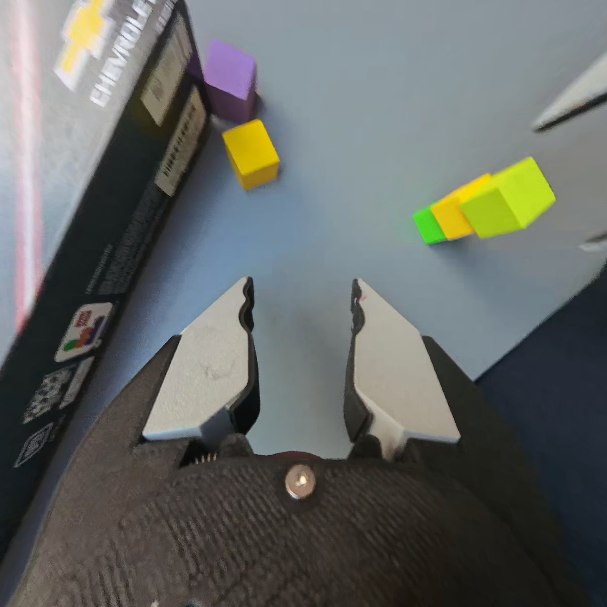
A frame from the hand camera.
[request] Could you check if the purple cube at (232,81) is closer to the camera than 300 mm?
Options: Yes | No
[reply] Yes
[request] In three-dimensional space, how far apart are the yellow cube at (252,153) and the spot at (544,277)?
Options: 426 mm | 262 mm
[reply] 262 mm
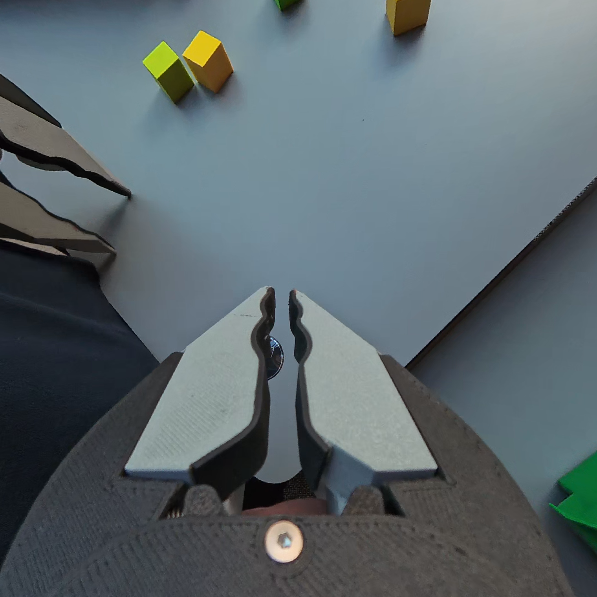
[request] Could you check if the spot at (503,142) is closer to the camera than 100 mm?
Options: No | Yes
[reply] No
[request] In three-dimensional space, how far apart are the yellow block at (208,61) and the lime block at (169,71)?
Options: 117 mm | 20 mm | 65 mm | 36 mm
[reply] 36 mm
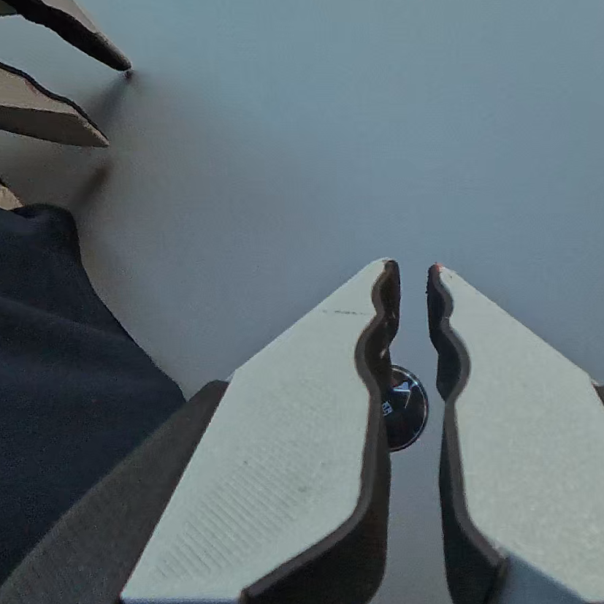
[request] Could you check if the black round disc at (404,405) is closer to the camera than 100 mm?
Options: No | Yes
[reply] No
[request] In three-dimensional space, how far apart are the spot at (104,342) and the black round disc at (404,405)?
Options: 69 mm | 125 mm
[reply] 125 mm
